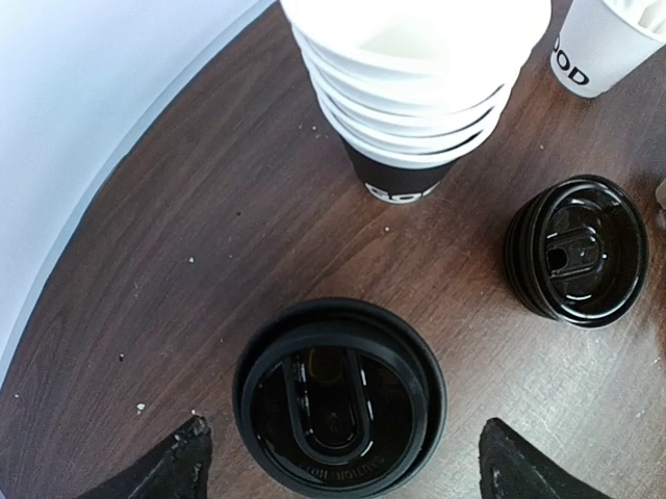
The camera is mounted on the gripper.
| distance from camera to pixel (178, 278) | 26.2 centimetres. |
| lens-to-pixel (465, 132) distance | 12.7 centimetres. |
| pixel (495, 323) depth | 23.3 centimetres. |
| pixel (227, 47) distance from pixel (178, 278) | 22.8 centimetres. |
| camera range to pixel (227, 47) | 29.1 centimetres. |
| camera-to-pixel (222, 295) distance | 25.6 centimetres. |
